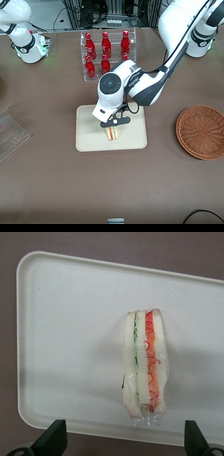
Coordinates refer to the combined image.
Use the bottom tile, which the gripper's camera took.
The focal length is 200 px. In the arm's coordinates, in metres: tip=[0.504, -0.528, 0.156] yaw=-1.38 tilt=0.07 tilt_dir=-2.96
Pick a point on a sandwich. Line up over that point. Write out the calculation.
Sandwich: at (145, 364)
Spot straight below the gripper: (130, 393)
Error right in the picture: about 0.017 m
Error up in the picture: about 0.029 m
Picture right, in the arm's axes = (cos(yaw), sin(yaw)) = (cos(-1.38), sin(-1.38)) = (0.190, -0.982)
Picture up, in the arm's axes = (-sin(yaw), cos(yaw)) = (0.982, 0.190)
Move = error right * picture right + error up * picture up = 0.017 * (0.190, -0.982) + 0.029 * (0.982, 0.190) = (0.032, -0.011) m
Goal = tip + move = (0.504, -0.528) + (0.032, -0.011) = (0.536, -0.539) m
Length of the move = sqrt(0.032^2 + (-0.011)^2) = 0.034 m
Lined up before the move (within 0.02 m)? 0.034 >= 0.02, so no
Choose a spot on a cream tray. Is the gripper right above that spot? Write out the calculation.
Cream tray: at (68, 336)
Spot straight below the gripper: (130, 393)
Error right in the picture: about -0.096 m
Error up in the picture: about 0.053 m
Picture right, in the arm's axes = (cos(yaw), sin(yaw)) = (cos(-1.38), sin(-1.38)) = (0.190, -0.982)
Picture up, in the arm's axes = (-sin(yaw), cos(yaw)) = (0.982, 0.190)
Move = error right * picture right + error up * picture up = -0.096 * (0.190, -0.982) + 0.053 * (0.982, 0.190) = (0.034, 0.104) m
Goal = tip + move = (0.504, -0.528) + (0.034, 0.104) = (0.538, -0.424) m
Length of the move = sqrt(0.034^2 + 0.104^2) = 0.109 m
Lined up (within 0.02 m)? 0.109 >= 0.02, so no
